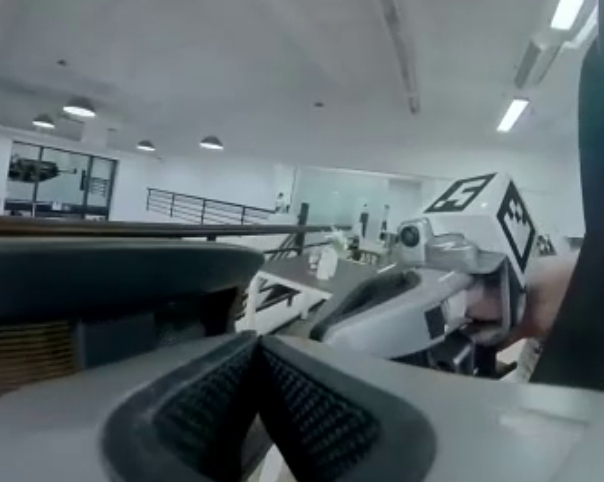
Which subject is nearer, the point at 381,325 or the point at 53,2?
the point at 381,325

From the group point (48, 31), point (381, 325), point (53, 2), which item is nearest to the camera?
point (381, 325)

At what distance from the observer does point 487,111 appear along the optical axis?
170.10 inches

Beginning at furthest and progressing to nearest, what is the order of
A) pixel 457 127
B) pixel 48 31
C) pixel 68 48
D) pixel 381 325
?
pixel 457 127 > pixel 68 48 > pixel 48 31 > pixel 381 325

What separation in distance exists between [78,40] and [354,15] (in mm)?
3965

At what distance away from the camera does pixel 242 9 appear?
8.204 feet

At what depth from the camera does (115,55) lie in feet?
10.289

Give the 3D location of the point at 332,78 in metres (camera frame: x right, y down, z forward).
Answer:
(0.594, -2.716, 4.175)

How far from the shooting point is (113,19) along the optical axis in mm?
2309

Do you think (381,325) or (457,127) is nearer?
(381,325)

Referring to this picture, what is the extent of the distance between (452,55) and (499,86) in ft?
3.590

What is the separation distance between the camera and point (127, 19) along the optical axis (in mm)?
2374

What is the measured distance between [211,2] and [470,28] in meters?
3.025

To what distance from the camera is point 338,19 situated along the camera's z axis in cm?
263.8

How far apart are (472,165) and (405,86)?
210.3 cm

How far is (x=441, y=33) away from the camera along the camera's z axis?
8.564 feet

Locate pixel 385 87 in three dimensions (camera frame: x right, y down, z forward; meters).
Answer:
(1.525, -2.606, 4.303)

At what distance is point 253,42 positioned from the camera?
10.512ft

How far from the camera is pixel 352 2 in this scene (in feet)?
7.671

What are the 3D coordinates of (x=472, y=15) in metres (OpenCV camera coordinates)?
(1.946, -2.311, 2.186)

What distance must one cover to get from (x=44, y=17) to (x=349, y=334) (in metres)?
4.769

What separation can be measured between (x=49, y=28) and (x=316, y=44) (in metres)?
3.891
